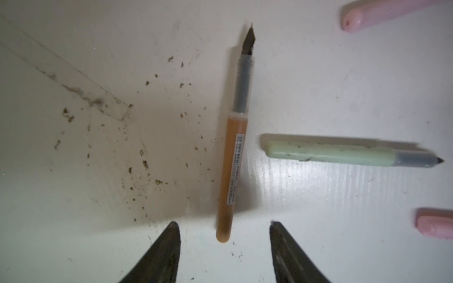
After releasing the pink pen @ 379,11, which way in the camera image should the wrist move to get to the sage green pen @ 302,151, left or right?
left
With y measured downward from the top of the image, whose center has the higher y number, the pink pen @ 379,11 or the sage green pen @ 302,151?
the sage green pen
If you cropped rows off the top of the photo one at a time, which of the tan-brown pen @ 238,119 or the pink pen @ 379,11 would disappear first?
the pink pen
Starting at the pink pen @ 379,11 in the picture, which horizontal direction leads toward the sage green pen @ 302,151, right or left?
left
